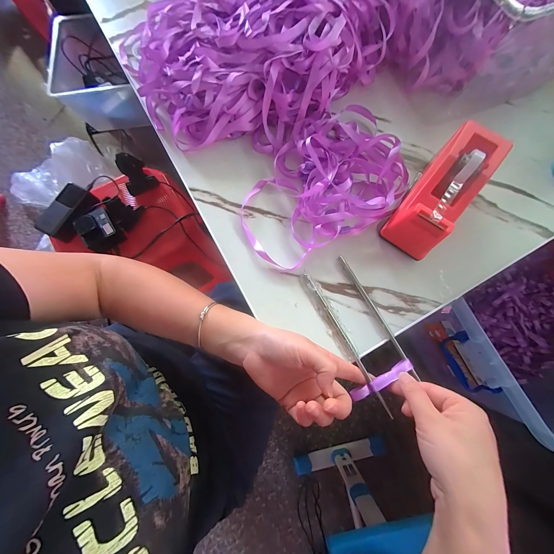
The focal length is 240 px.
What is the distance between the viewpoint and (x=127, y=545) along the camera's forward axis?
0.456 feet

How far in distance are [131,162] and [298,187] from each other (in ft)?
1.48

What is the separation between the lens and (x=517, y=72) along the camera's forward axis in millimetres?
316

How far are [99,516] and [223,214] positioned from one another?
0.29 meters

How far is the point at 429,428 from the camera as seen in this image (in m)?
0.20

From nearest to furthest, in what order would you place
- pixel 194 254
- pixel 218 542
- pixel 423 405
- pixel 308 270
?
1. pixel 423 405
2. pixel 308 270
3. pixel 194 254
4. pixel 218 542

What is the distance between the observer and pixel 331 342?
11.01 inches

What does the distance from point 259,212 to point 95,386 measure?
0.25m

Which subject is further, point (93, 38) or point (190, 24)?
point (93, 38)

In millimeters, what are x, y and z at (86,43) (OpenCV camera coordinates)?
(-576, -703, 716)

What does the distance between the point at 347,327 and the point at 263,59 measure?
35.3 centimetres

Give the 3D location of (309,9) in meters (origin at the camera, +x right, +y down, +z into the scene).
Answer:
(0.040, -0.325, 0.289)

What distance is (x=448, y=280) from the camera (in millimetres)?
298

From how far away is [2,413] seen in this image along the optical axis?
147 mm

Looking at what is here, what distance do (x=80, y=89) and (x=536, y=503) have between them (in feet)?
4.60

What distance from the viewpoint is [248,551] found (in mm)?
809

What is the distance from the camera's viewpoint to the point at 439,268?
30.1 centimetres

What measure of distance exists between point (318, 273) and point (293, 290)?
0.126 feet

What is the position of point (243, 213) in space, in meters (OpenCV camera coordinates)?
(-0.044, -0.084, 0.317)

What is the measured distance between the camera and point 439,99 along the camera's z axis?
0.35 metres

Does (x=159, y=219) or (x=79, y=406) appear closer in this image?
(x=79, y=406)

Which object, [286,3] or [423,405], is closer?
[423,405]

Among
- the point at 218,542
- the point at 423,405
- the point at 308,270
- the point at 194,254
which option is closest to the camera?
the point at 423,405
